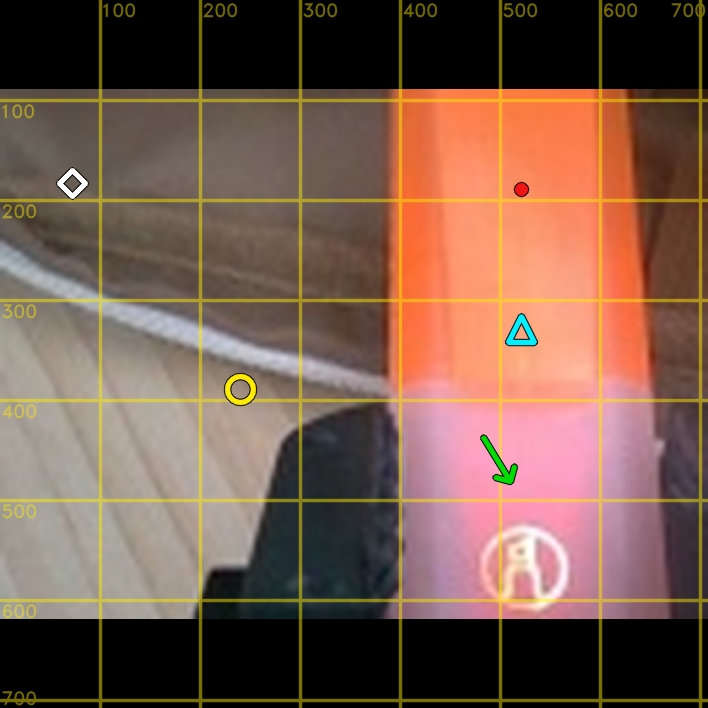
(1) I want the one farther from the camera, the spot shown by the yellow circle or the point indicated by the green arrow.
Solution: spot shown by the yellow circle
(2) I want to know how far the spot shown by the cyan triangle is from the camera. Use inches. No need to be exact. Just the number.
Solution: 4
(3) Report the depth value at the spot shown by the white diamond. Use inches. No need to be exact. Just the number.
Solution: 6
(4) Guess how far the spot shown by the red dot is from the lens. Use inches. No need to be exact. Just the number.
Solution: 4
